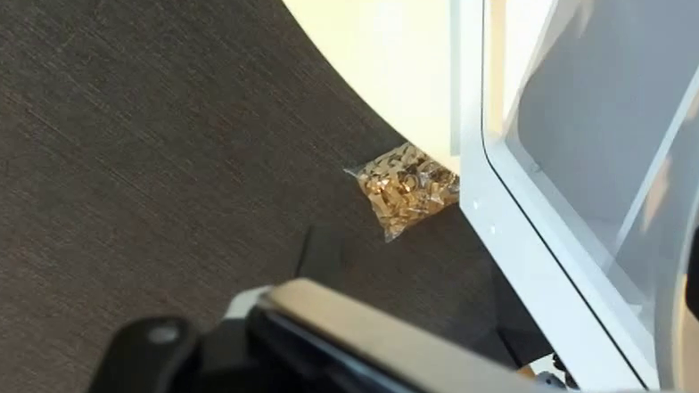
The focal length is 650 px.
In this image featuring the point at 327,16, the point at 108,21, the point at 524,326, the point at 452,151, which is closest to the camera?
the point at 327,16

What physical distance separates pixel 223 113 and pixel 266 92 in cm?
9.1

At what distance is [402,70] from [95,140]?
0.92 meters

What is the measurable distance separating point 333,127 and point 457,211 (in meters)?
0.34

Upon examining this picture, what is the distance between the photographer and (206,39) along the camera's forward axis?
118.3 cm

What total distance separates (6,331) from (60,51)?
1.979 ft

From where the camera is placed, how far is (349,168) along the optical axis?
1.34 m

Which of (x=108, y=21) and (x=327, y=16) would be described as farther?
(x=108, y=21)

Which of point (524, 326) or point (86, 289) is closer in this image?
point (86, 289)

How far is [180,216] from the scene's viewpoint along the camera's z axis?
1333 mm

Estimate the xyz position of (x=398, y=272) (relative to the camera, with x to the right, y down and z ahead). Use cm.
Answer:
(11.0, 16.9, 147.6)

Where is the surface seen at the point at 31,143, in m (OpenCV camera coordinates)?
(-0.575, -0.099, 1.225)

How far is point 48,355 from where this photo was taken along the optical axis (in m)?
1.43

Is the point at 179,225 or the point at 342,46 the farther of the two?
the point at 179,225

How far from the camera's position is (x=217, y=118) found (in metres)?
1.25

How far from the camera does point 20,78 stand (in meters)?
1.17

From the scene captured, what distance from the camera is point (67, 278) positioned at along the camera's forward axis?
135.6cm

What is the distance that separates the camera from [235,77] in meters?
1.22

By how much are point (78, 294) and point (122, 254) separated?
128 millimetres

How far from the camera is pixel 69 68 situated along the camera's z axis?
1175mm

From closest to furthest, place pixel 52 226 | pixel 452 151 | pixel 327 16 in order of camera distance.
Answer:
pixel 327 16 → pixel 452 151 → pixel 52 226

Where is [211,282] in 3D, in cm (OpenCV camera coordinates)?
(-28.8, 18.0, 141.4)

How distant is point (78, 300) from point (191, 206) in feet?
1.01
